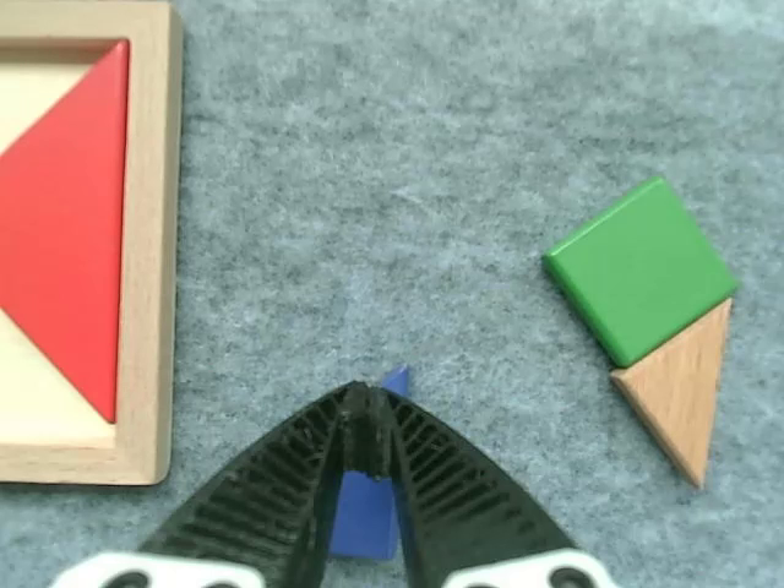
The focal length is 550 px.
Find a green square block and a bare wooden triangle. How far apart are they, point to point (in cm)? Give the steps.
Green square block: pixel (641, 272), depth ≈ 13.6 cm
Bare wooden triangle: pixel (670, 386), depth ≈ 13.6 cm
Offset across the image ≈ 2.9 cm
Depth offset = 13.6 − 13.6 = 0.0 cm
Straight-line distance = √(offset across the image² + depth offset²) = √(2.9² + 0.0²) = 2.9 cm
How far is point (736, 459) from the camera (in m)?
0.143
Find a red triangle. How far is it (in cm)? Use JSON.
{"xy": [64, 170], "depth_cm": 13.5}
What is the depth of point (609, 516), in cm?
14.3
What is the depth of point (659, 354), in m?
0.136
